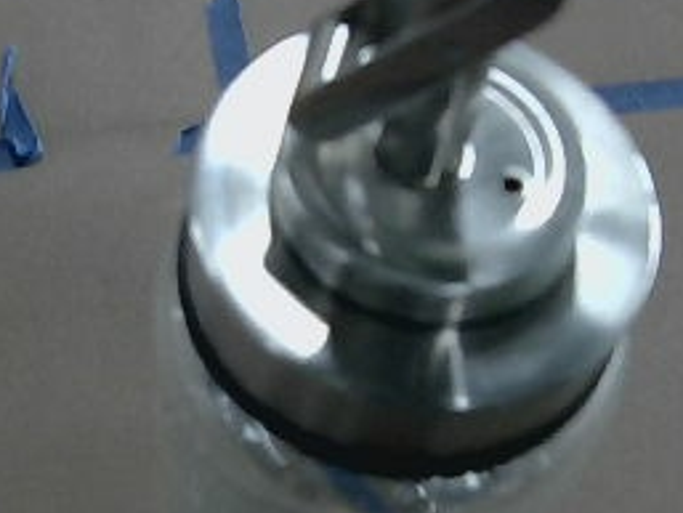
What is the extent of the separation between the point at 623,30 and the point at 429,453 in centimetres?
26.9

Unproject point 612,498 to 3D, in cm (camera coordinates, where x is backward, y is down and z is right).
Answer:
(-29.8, 5.9, 6.6)

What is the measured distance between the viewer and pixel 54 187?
1.052ft

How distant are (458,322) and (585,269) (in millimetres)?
16

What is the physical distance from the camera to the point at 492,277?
121 millimetres

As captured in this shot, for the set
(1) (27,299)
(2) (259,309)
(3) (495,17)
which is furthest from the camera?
(1) (27,299)

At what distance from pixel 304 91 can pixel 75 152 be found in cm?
21.7

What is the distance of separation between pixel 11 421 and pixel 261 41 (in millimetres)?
133

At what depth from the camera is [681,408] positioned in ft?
1.03

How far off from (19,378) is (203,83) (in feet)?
0.33

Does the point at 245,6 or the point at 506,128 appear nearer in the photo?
the point at 506,128

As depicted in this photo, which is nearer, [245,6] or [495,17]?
[495,17]

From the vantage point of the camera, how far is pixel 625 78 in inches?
14.36

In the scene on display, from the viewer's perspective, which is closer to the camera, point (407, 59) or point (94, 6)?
point (407, 59)

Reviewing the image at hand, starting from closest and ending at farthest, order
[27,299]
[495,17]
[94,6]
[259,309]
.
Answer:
[495,17], [259,309], [27,299], [94,6]

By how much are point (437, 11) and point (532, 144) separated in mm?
26

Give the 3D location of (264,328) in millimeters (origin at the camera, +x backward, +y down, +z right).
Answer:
(-123, 7, -8)

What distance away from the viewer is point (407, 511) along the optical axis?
140mm

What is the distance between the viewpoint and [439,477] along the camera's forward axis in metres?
0.13

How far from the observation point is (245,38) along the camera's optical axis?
1.161 feet

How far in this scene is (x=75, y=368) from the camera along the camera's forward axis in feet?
0.97

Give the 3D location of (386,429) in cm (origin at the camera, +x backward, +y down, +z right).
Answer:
(-12.6, 1.8, 0.5)

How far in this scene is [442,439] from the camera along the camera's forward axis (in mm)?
128
